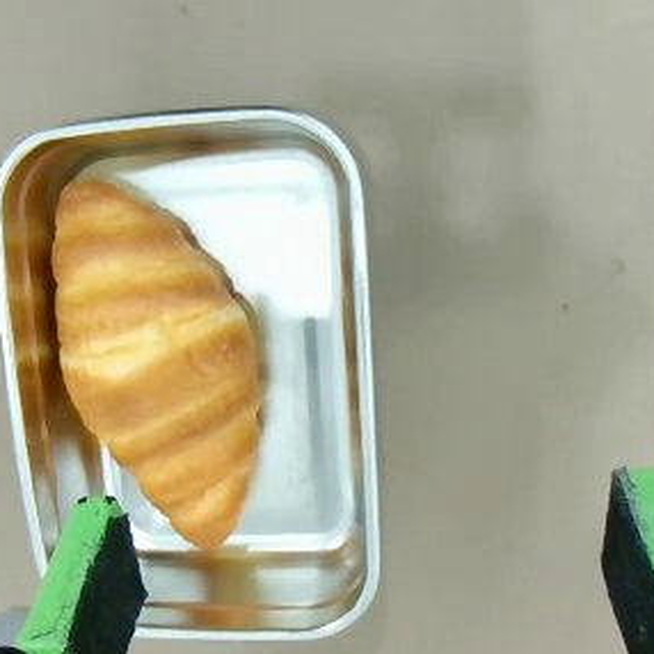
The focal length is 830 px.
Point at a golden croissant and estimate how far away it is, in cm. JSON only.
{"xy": [158, 348], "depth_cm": 27.7}
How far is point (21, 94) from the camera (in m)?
0.31
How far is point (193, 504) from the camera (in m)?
0.30
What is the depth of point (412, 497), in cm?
33.0
